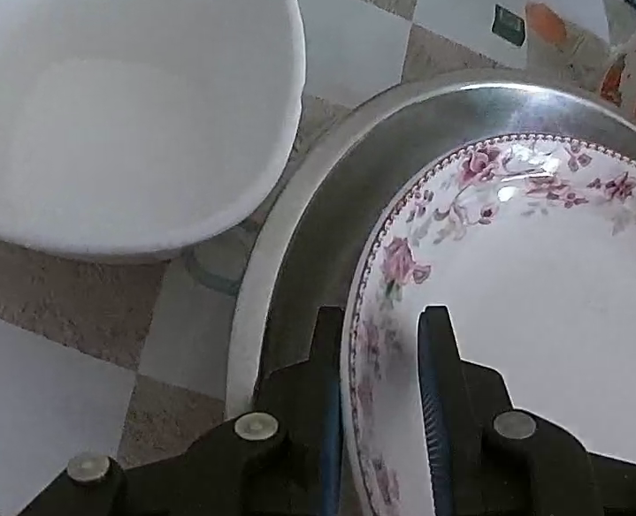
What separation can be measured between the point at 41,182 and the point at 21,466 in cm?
9.3

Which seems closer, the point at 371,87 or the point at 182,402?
the point at 182,402

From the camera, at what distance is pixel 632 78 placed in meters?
0.209

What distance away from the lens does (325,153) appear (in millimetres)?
141

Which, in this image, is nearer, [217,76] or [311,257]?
[311,257]

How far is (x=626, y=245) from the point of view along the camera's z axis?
6.83 inches

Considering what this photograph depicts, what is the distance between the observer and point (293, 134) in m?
0.132

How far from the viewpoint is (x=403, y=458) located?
0.399 ft

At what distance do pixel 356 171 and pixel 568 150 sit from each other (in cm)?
7.3

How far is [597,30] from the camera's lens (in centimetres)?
28.4

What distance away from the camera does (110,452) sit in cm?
15.2

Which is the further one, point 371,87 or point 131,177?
point 371,87

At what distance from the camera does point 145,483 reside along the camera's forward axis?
75mm

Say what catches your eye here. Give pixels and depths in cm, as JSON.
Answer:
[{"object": "floral-rimmed plate", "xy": [593, 337], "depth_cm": 16.1}, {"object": "white square bowl", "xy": [98, 90], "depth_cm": 18.3}, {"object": "steel pan", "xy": [310, 249], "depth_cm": 13.2}]

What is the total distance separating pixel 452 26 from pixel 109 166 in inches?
6.91

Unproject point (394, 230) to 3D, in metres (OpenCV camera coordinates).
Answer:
(0.019, -0.007, 0.133)

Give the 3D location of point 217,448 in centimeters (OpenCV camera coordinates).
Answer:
(-1.6, 2.9, 7.8)

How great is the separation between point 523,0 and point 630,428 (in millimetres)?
239
